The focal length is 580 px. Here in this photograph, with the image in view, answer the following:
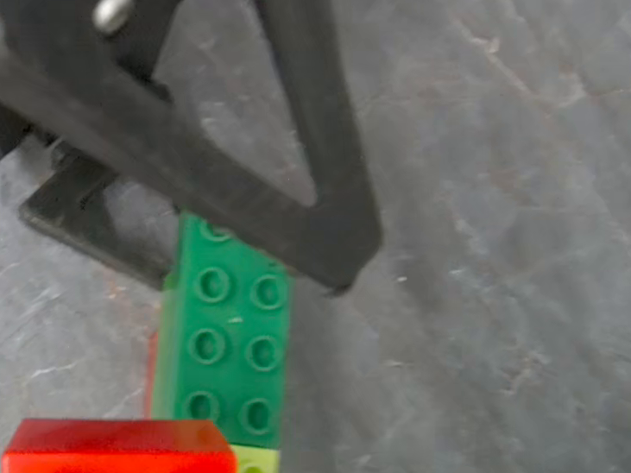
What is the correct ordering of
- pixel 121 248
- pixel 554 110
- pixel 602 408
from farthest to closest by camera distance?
1. pixel 554 110
2. pixel 602 408
3. pixel 121 248

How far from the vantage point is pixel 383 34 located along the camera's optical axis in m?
0.28

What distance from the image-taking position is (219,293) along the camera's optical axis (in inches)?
6.43

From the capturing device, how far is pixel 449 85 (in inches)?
11.33

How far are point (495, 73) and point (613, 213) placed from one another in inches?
2.87

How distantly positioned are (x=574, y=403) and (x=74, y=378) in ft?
0.65

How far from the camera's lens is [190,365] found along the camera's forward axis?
0.510ft

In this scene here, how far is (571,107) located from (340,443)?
0.17 meters

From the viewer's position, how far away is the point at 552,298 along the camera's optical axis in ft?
0.92

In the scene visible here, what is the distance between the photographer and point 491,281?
0.27 meters

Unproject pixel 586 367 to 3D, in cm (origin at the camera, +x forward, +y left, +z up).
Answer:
(27.8, -10.2, -5.2)

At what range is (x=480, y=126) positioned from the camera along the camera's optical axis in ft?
0.95

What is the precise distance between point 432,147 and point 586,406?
114 millimetres

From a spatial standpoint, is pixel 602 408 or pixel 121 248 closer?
pixel 121 248

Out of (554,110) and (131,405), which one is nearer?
(131,405)

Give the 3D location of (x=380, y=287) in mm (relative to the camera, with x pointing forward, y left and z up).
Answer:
(252, -23, -20)

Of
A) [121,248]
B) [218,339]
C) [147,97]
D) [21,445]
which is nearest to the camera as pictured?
[21,445]

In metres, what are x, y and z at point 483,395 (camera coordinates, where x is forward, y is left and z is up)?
(0.258, -0.062, -0.060)

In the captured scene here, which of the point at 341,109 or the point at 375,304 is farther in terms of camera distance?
the point at 375,304

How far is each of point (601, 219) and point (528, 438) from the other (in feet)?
0.30

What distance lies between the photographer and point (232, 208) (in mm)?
109

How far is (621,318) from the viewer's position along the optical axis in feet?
0.95
